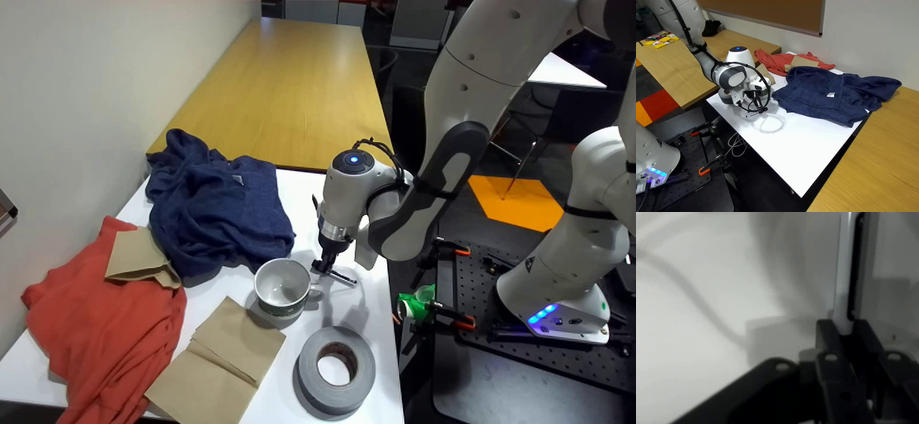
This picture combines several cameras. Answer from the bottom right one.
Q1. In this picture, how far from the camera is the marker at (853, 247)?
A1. Seen from the camera, the marker at (853, 247) lies at a depth of 15.3 cm.

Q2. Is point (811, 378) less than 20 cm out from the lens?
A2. Yep

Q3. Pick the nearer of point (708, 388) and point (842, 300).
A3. Of point (708, 388) and point (842, 300), nearest the camera position is point (842, 300).

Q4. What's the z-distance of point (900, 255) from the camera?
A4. Point (900, 255) is at a depth of 16.2 cm.

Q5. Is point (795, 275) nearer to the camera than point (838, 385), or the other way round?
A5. Out of point (838, 385) and point (795, 275), closest to the camera is point (838, 385).

